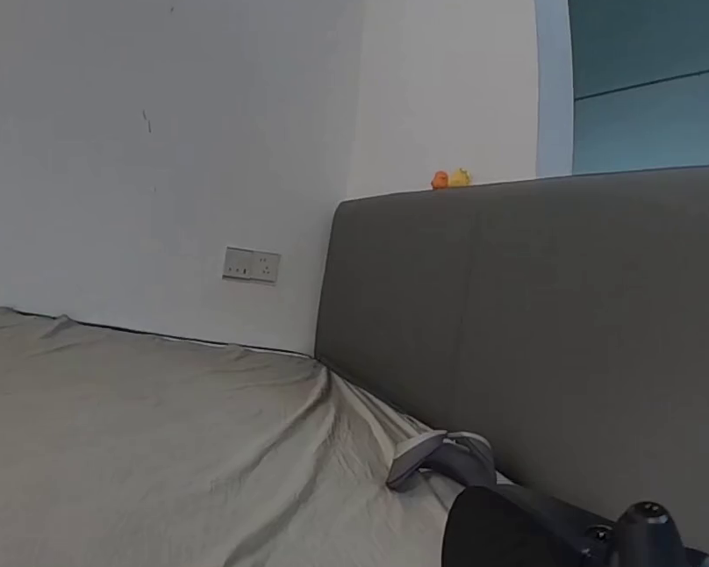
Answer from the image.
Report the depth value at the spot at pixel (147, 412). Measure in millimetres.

792

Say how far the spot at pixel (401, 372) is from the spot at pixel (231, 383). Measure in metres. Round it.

0.39

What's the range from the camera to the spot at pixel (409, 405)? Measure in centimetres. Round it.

108

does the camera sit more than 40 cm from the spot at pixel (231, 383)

yes

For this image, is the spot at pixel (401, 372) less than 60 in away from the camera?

yes

